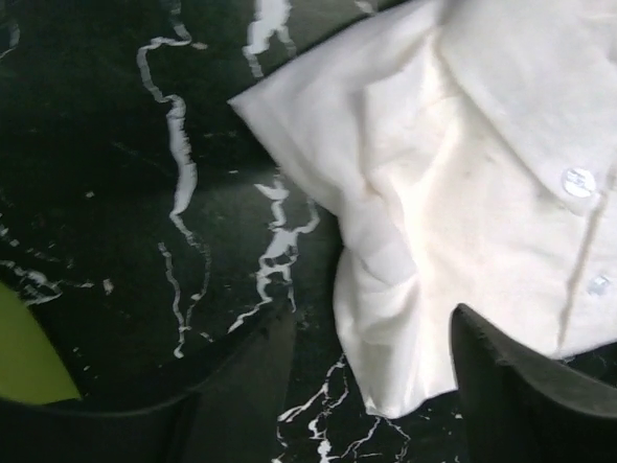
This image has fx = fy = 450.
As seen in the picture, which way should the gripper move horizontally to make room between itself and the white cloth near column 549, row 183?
Left

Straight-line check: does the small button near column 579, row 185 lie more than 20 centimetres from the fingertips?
No

